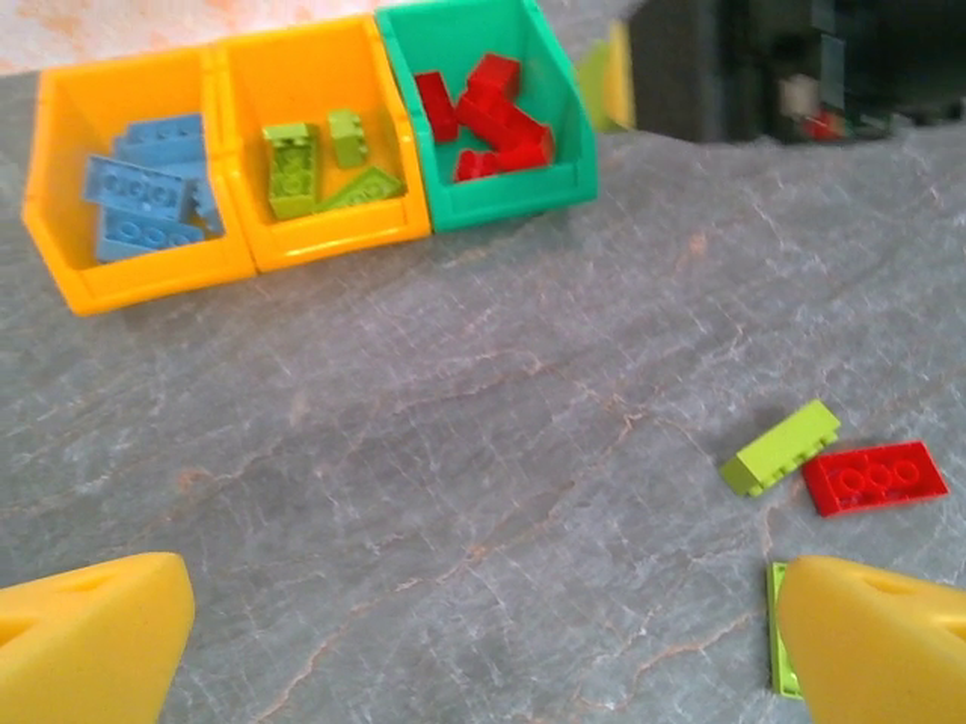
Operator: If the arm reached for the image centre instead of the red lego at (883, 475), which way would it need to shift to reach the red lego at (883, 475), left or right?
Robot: Right
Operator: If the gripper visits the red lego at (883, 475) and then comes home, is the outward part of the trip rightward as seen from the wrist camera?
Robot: Yes
